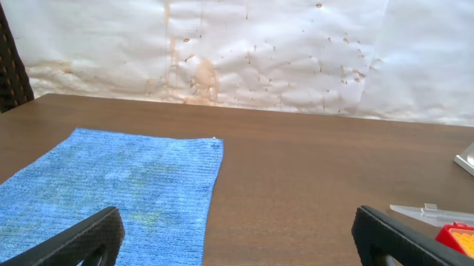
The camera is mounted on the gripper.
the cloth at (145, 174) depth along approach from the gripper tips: 8.9 inches
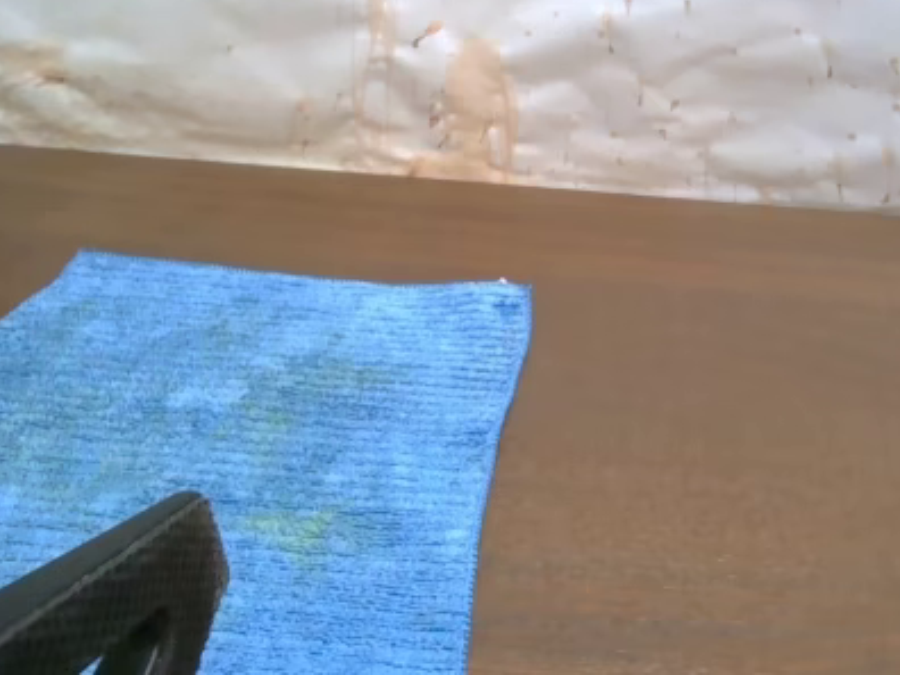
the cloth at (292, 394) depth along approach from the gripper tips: 8.9 inches
